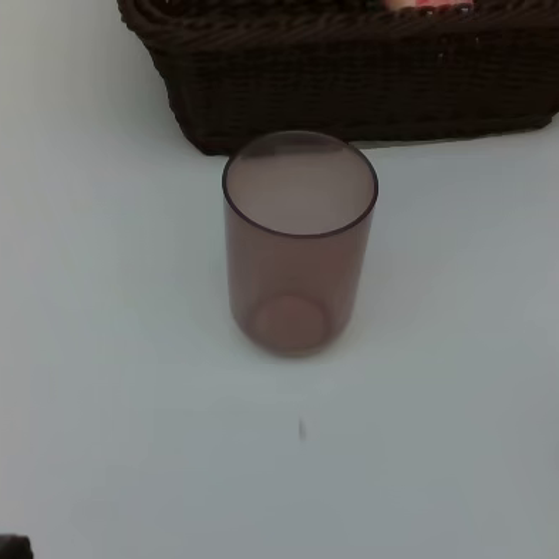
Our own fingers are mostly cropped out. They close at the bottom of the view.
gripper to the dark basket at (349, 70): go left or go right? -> Right.
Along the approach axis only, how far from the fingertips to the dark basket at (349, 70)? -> Approx. 39.3 cm.
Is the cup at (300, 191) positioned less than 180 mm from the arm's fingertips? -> No.
